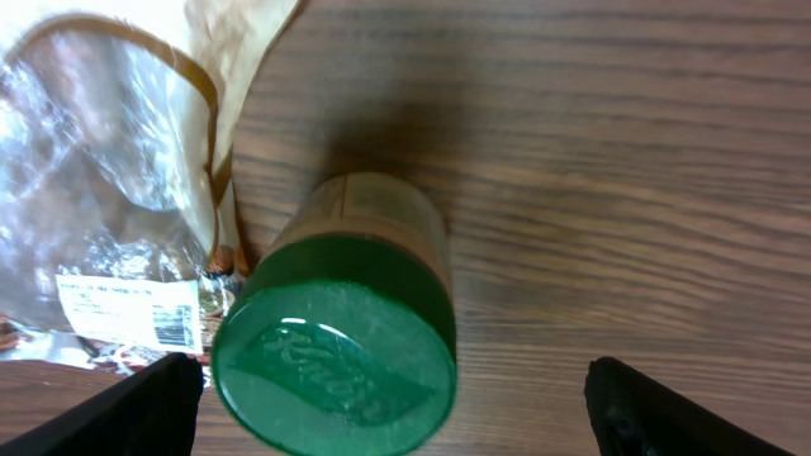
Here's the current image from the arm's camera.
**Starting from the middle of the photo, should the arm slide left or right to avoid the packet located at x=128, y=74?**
right

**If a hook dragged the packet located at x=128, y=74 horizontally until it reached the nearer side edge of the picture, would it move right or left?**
left

